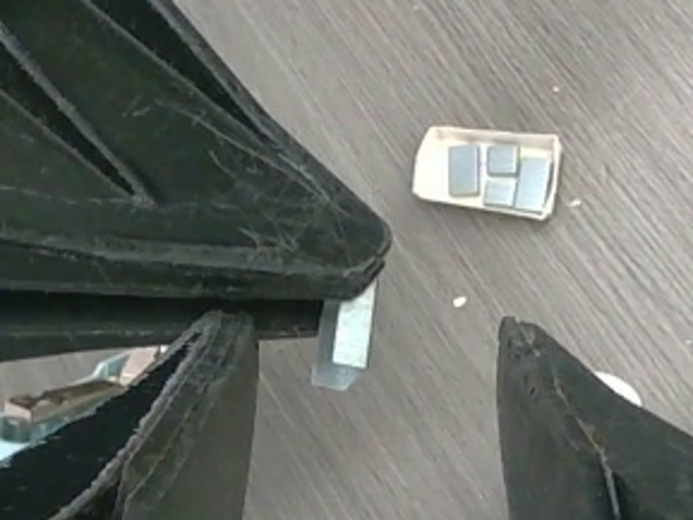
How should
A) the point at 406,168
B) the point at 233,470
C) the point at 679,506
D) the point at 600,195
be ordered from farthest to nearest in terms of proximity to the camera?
the point at 406,168 → the point at 600,195 → the point at 233,470 → the point at 679,506

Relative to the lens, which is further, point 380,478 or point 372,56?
point 372,56

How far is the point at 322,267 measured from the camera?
138 millimetres

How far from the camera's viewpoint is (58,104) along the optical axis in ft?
0.430

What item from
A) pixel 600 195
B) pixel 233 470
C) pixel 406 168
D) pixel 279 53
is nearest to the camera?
pixel 233 470

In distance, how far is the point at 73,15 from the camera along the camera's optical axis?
0.469ft

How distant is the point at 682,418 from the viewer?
1.143 feet

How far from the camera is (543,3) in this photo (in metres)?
0.394

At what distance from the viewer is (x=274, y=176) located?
14.1cm

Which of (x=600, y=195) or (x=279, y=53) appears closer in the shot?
(x=600, y=195)

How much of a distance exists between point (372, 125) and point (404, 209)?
42 millimetres

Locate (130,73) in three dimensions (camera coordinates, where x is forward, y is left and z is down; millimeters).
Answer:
(142, 32, -28)

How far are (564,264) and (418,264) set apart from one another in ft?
0.203

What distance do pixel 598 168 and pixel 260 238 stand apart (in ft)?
0.875

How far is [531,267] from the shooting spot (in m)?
0.380

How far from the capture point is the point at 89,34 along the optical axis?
14.2 centimetres

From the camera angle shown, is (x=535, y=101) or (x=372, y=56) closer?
(x=535, y=101)

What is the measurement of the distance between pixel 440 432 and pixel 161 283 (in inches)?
10.45

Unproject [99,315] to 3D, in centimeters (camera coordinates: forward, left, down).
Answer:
(14.4, 3.7, 0.8)

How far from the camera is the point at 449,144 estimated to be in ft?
1.288

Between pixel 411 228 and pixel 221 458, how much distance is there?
0.939 feet

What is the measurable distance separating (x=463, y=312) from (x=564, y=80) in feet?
0.346

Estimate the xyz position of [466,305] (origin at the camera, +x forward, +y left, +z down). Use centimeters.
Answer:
(38.8, -5.0, 1.8)
